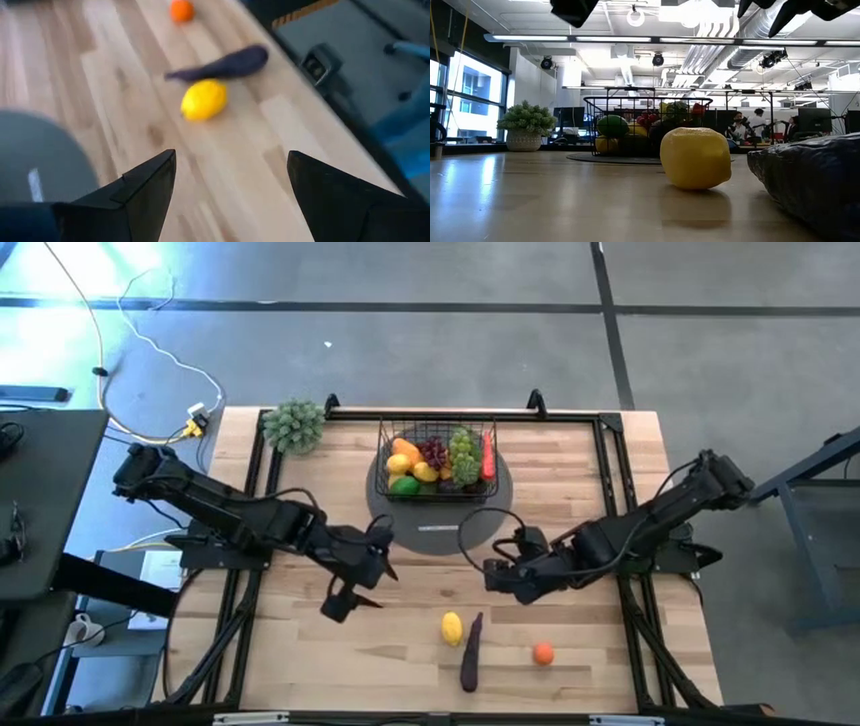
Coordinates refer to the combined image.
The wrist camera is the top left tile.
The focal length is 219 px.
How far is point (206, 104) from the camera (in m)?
0.286
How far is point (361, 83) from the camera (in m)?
1.375
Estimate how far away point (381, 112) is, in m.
1.285
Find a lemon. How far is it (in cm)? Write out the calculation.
Pixel: (204, 101)
Opposite edges: (182, 100), (226, 100)
Size in pixels = 226 − 182 = 44 px
Physical size ≈ 6.0 cm
Depth = focal length × physical size / size in pixels = 219 × 6.0 / 44 = 29.9 cm
